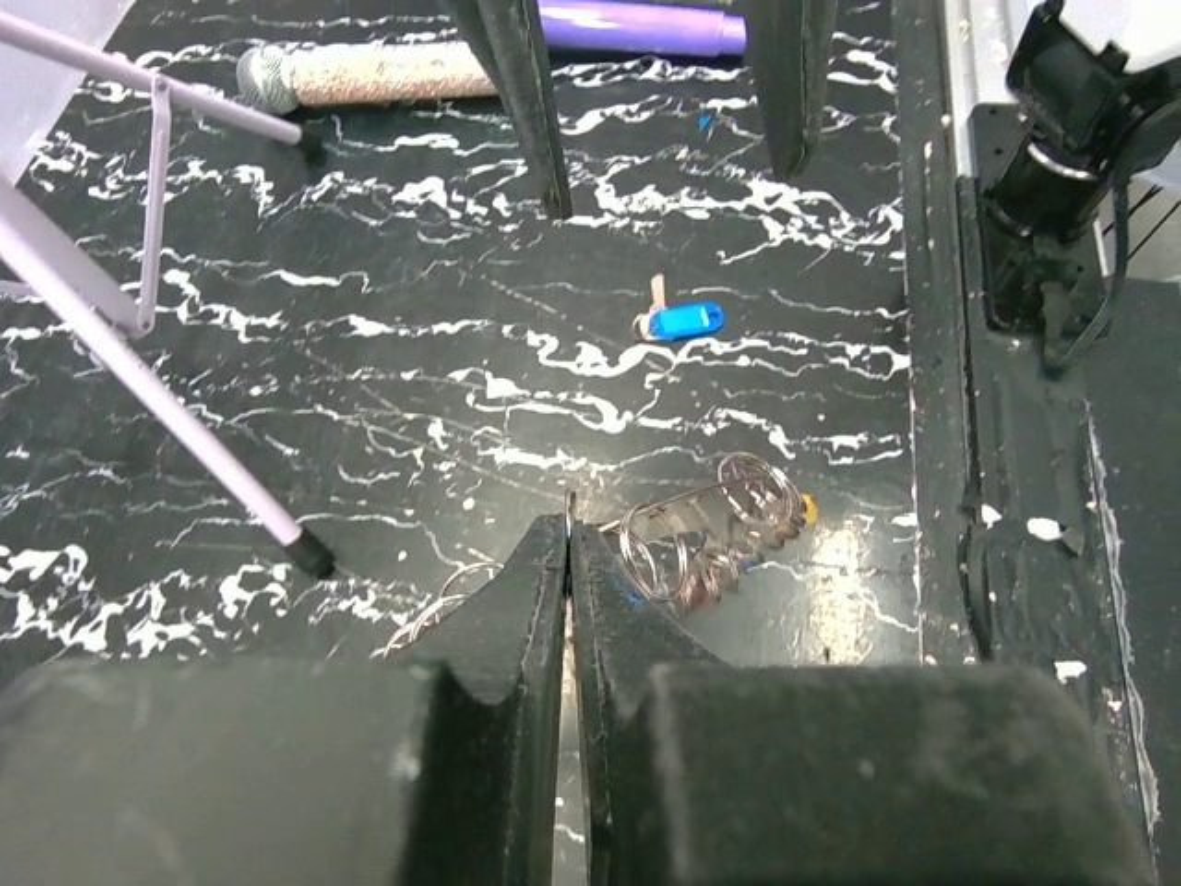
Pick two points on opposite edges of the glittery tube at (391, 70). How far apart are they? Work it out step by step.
Physical span ≈ 4.0 cm
Endpoints: (390, 47), (393, 100)
Apparent span = √((393 − 390)² + (100 − 47)²) = 53 px
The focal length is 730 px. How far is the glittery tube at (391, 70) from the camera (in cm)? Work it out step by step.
Depth = focal length × physical span ÷ apparent span = 730 × 4.0 ÷ 53 = 55.1 cm
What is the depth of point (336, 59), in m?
0.57
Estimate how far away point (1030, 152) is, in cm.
43.1
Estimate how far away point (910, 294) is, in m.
0.48
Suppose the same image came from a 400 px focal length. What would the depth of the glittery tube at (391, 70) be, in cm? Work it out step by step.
Depth = focal length × physical span ÷ apparent span = 400 × 4.0 ÷ 53 = 30.2 cm
